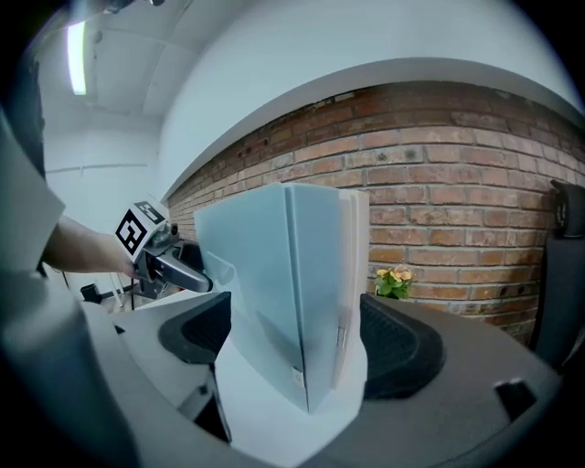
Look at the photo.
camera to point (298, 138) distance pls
47.1 cm.
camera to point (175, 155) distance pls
99.8 cm.
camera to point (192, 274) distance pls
16.5 cm.
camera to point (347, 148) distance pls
38.6 cm.
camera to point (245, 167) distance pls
65.3 cm.
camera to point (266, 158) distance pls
56.9 cm.
